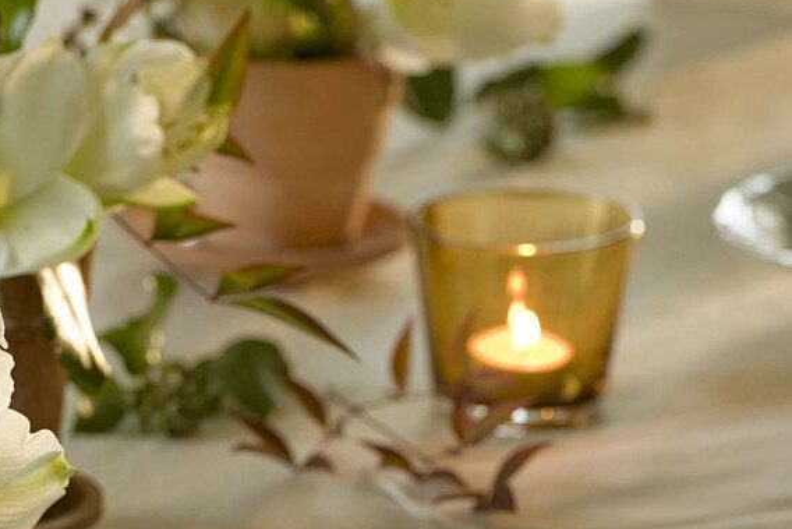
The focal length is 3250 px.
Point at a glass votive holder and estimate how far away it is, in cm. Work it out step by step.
Position in the image: (523, 300)
Edges: (520, 189), (527, 426)
Size in the image = sqrt((527 - 520)^2 + (426 - 189)^2) = 237 px
True size: about 10.5 cm
Distance = focal length * true size / size in the image = 3250 * 10.5 / 237 = 144.0 cm
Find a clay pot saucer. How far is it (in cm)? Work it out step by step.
Position in the image: (294, 254)
Edges: (172, 260), (402, 239)
Size in the image = sqrt((402 - 172)^2 + (260 - 239)^2) = 231 px
True size: about 11.8 cm
Distance = focal length * true size / size in the image = 3250 * 11.8 / 231 = 166.0 cm
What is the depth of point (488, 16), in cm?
157.3
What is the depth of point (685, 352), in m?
1.550
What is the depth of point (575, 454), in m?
1.433
